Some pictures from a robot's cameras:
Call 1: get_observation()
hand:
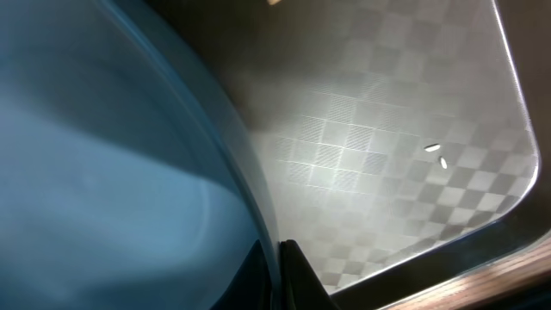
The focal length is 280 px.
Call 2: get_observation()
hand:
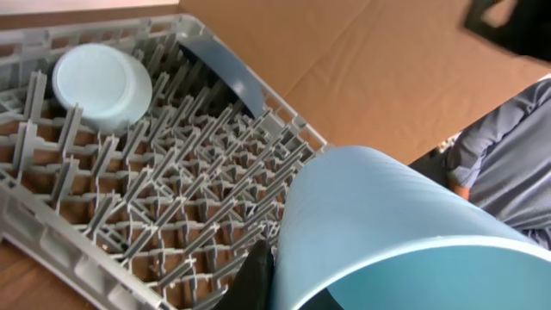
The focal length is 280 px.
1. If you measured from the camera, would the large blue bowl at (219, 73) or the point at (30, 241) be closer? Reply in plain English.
The point at (30, 241) is closest.
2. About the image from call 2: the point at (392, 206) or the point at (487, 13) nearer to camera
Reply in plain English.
The closer one is the point at (392, 206).
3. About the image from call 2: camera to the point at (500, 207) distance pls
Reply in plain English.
97.9 centimetres from the camera.
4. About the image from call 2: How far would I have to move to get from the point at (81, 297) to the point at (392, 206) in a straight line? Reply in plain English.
The distance is about 36.2 centimetres.
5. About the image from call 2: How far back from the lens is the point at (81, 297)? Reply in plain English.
The point at (81, 297) sits about 29.7 centimetres away.
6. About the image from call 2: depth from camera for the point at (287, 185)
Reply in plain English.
About 57.0 centimetres.
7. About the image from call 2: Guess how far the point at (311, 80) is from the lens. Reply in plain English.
The point at (311, 80) sits about 79.5 centimetres away.
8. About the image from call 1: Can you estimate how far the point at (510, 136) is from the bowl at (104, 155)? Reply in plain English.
Roughly 19.7 centimetres.
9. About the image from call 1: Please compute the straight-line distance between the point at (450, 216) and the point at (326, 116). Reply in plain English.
Looks like 9.7 centimetres.
